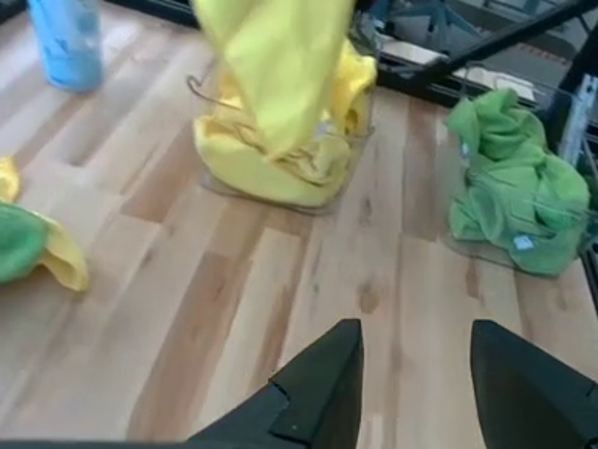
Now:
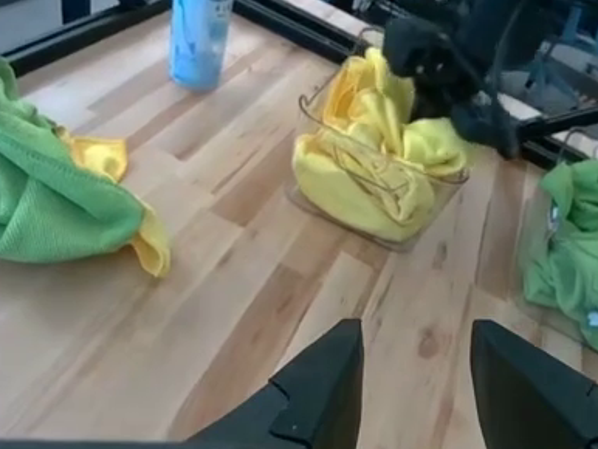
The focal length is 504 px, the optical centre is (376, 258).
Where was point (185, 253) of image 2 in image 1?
[103, 261]
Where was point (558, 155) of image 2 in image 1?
[461, 92]
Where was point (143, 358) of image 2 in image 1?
[82, 374]
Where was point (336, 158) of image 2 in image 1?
[240, 134]
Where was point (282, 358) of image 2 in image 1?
[225, 347]
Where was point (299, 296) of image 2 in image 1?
[232, 279]
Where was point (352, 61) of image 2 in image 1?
[237, 32]
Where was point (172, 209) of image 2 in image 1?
[80, 219]
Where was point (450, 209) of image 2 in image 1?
[366, 164]
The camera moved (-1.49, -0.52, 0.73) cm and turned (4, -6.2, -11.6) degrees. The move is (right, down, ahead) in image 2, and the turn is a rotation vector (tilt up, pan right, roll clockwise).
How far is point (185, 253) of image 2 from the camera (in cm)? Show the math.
In image 1: (103, 261)
Lens distortion: small
With the camera's turn undone = (103, 261) rotated by (-4, 6.2, 11.6) degrees = (171, 248)
Parallax in x = 171 - 185 = -14 px
Pixels from centre = 171 - 376 = -205 px
Depth = (focal length * move right - pixels from centre * move ahead) / parallax = (504 * (-1.49) - (-205) * 0.73) / (-14) = (-750.96 - (-149.65)) / (-14) = -601.31 / (-14) = 43.0 cm
